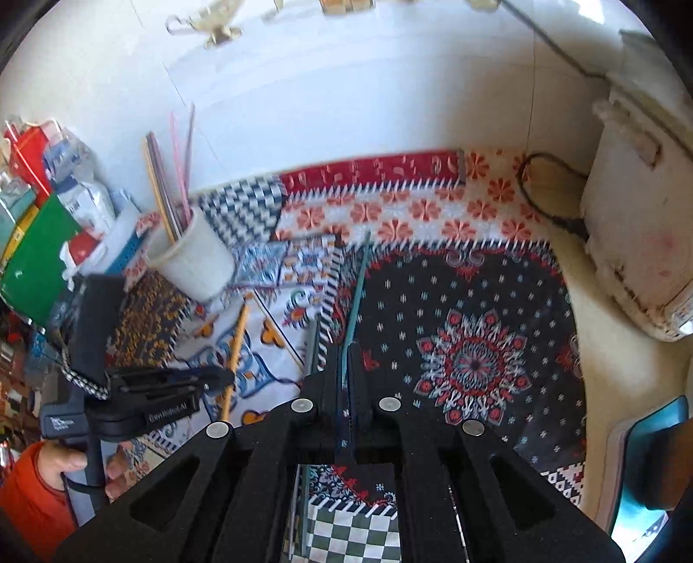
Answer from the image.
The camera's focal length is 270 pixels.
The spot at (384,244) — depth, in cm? 29.0
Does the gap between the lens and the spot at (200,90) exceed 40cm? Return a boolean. false
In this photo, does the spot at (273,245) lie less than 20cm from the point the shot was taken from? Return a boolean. false
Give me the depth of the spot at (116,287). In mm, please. 119
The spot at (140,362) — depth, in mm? 290
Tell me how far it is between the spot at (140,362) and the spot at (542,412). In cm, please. 46.9
